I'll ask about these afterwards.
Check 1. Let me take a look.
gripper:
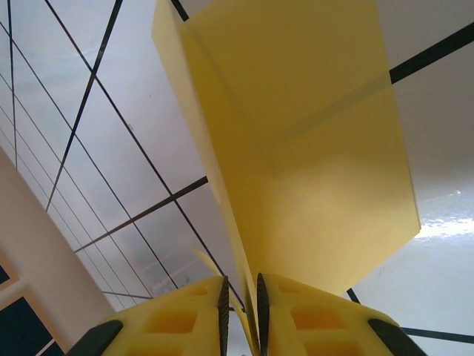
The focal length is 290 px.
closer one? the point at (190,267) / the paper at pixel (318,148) The paper at pixel (318,148).
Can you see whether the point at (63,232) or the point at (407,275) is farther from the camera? The point at (63,232).
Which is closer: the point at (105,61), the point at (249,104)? The point at (249,104).
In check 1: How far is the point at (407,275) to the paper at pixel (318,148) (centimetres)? Roughly 6.1 centimetres.
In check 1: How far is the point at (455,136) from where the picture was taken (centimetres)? Roughly 8.2 centimetres.
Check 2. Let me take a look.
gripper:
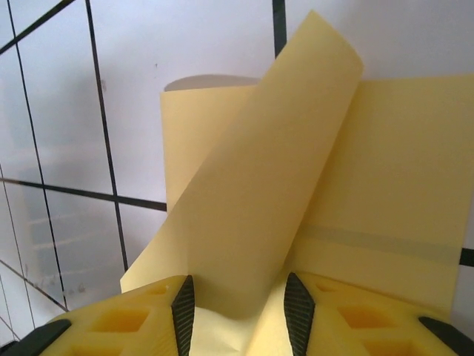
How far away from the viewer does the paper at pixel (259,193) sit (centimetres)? Roughly 8.1 centimetres.
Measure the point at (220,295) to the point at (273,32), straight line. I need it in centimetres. Roughly 8.1 centimetres.
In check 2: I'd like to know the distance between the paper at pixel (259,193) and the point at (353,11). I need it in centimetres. Roughly 5.0 centimetres.
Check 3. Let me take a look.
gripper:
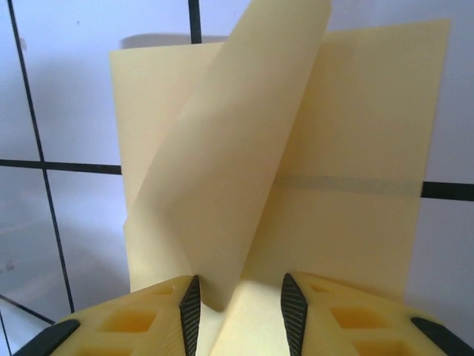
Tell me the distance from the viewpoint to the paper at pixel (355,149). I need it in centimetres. Roughly 7.5 centimetres.
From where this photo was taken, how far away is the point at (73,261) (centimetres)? Roughly 15.3 centimetres.
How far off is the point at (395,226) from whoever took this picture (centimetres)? Roughly 7.4 centimetres.
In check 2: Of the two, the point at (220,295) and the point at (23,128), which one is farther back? The point at (23,128).
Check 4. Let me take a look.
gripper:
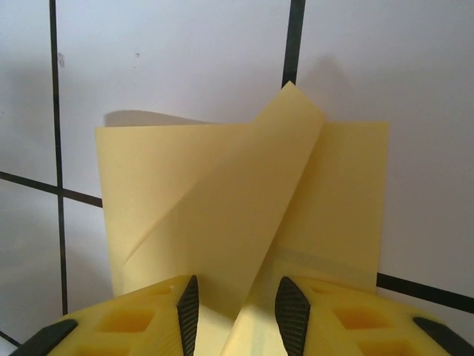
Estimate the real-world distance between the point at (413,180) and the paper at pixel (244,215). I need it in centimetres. Roughly 4.7 centimetres.
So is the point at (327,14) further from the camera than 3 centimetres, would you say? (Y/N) Y.
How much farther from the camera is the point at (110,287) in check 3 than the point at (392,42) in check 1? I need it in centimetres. 6.1 centimetres.
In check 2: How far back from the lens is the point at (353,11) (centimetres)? Roughly 6.8 centimetres.
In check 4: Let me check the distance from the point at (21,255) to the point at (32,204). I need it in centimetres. Roughly 3.3 centimetres.
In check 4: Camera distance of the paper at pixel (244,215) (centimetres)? Roughly 9.2 centimetres.
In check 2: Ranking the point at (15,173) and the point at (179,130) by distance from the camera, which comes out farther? The point at (15,173).
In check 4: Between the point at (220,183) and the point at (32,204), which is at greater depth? The point at (32,204).
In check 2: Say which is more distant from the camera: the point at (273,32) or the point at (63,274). The point at (63,274).
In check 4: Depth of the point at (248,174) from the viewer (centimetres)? Roughly 8.8 centimetres.
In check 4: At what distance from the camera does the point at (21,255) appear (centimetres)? Roughly 15.4 centimetres.
